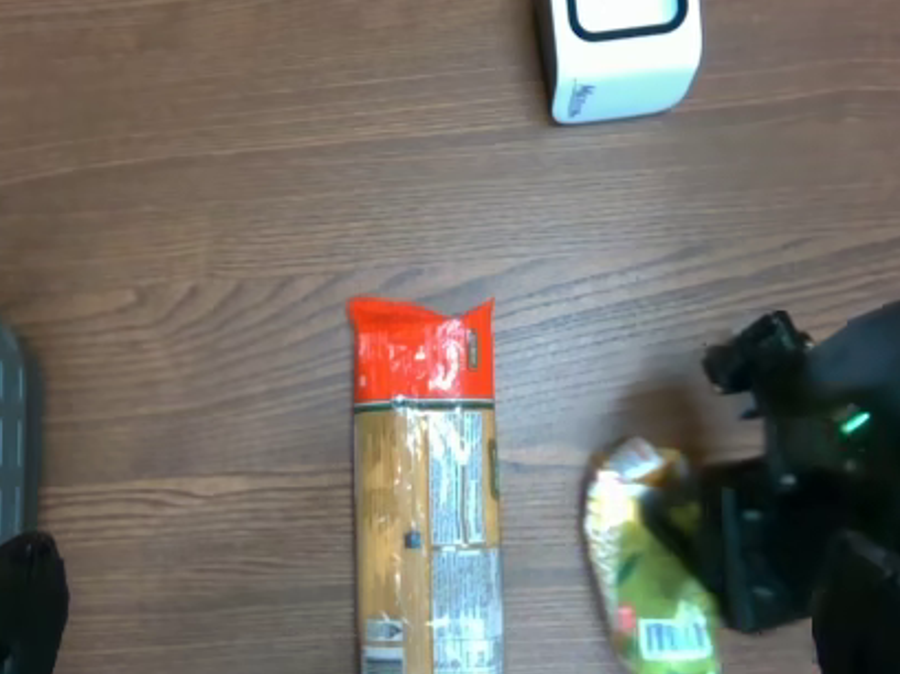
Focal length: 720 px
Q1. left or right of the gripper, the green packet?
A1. right

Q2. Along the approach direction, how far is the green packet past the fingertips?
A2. roughly 22 centimeters

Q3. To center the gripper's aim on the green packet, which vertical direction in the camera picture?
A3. down

